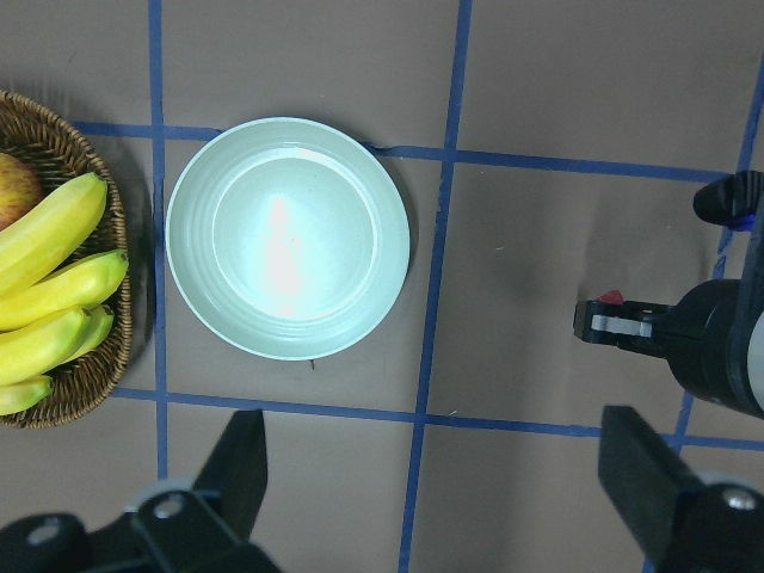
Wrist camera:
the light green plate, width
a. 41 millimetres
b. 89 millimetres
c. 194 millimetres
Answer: c
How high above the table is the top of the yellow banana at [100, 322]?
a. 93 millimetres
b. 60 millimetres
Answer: b
